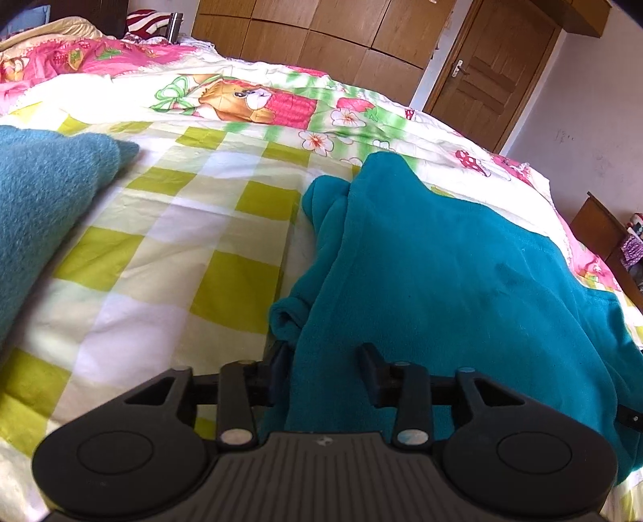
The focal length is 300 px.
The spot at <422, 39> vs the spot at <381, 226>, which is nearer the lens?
spot at <381, 226>
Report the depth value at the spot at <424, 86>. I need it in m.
2.13
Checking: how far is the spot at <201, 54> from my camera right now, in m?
0.75
